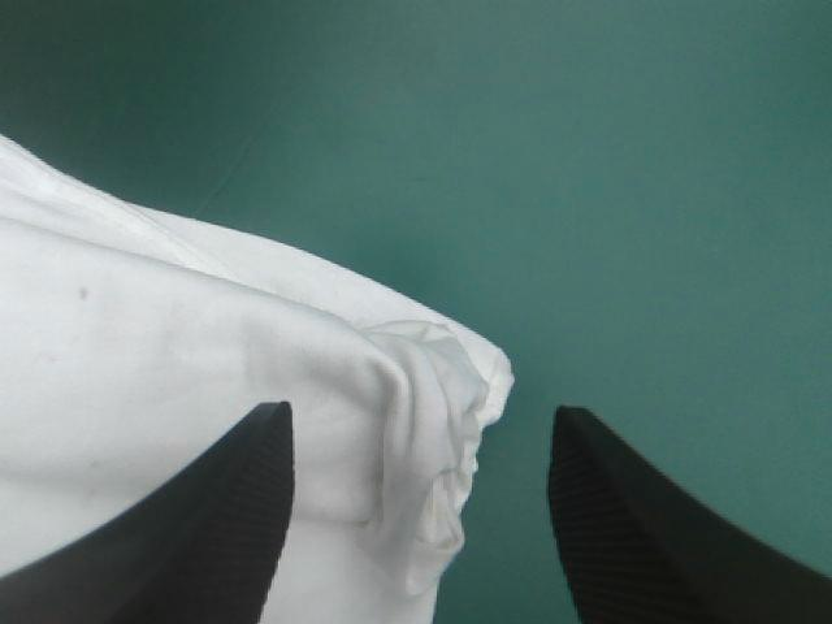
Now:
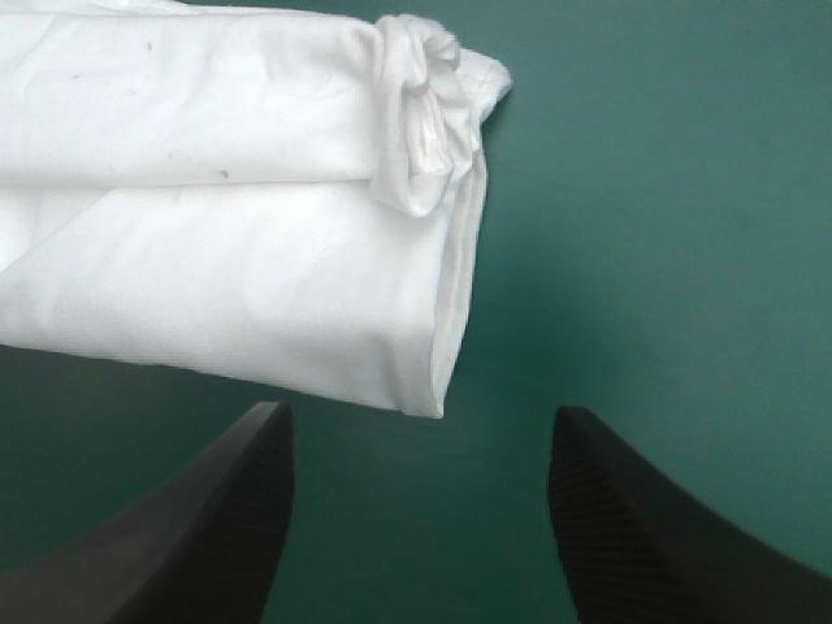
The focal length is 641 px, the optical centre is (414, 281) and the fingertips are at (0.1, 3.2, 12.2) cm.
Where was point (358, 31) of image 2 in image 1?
[376, 365]
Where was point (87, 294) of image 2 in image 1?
out of view
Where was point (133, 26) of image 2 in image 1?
[64, 257]
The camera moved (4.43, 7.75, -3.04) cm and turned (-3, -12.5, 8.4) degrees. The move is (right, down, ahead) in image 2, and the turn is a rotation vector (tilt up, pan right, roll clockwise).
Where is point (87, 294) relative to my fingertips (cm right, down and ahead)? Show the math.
Same point in image 1: out of view, so can't triangulate
Estimated depth ≈ 20.8 cm
Right of the camera = (x − centre x) × depth / focal length = (87 − 414) × 20.8 / 641 = -10.6 cm
Down from the camera = (y − centre y) × depth / focal length = (294 − 281) × 20.8 / 641 = 0.4 cm
From the fingertips = (right, down, depth) − fingertips = (-10.6, 0.4, 20.8) − (0.1, 3.2, 12.2) = (-10.7, -2.8, 8.6) cm
Between the fingers? no
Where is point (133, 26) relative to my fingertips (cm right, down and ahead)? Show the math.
Same point in image 1: (64, 257)
Lens distortion: small
Without the rotation = (64, 257) rotated by (3, 12.5, -8.4) degrees = (226, 264)
Disparity in y = 264 − 26 = 238 px
Pixels from centre = 264 − 281 = -17 px
Depth = (focal length × move down − pixels from centre × move ahead) / disparity = (641 × 7.75 − (-17) × (-3.04)) / 238 = (4967.75 − 51.68) / 238 = 4916.07 / 238 = 20.7 cm
Right of the camera ≈ -9.0 cm
Down from the camera ≈ -8.1 cm
From the fingertips = (right, down, depth) − fingertips = (-9.0, -8.1, 20.7) − (0.1, 3.2, 12.2) = (-9.1, -11.3, 8.5) cm
Between the fingers? no
